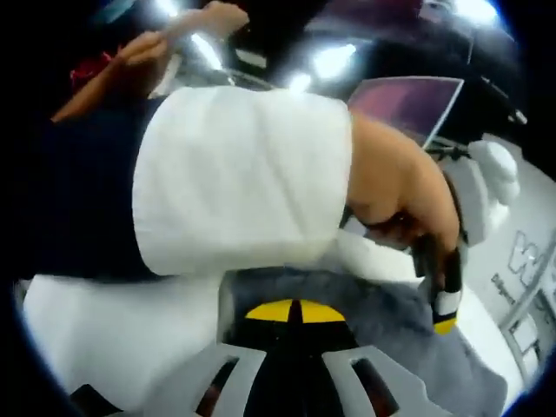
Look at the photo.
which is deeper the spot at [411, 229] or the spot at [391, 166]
The more distant is the spot at [411, 229].
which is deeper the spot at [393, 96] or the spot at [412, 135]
The more distant is the spot at [393, 96].
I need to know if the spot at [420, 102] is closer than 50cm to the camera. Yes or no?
yes
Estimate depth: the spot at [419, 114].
It's 22.7cm away.
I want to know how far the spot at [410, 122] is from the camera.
Maybe 24.3cm.
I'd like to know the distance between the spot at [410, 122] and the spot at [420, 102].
5.9cm
